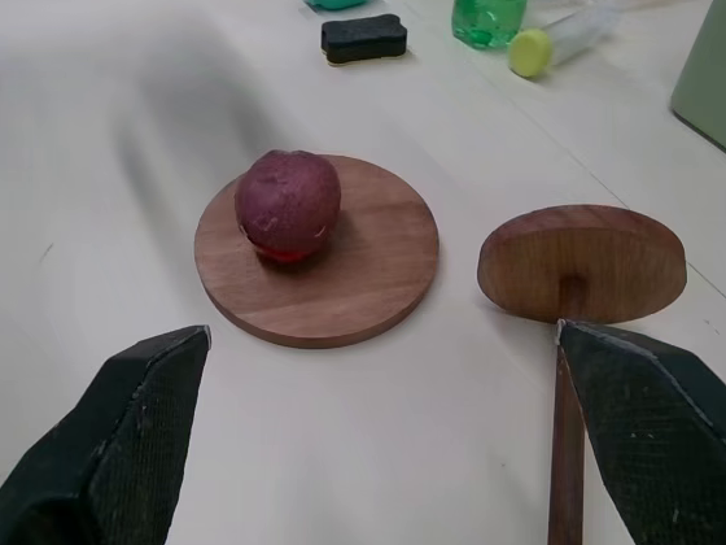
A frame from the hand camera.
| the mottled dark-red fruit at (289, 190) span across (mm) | 53 |
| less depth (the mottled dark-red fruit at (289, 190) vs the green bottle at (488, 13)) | mottled dark-red fruit |
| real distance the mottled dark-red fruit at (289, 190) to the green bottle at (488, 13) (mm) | 301 |
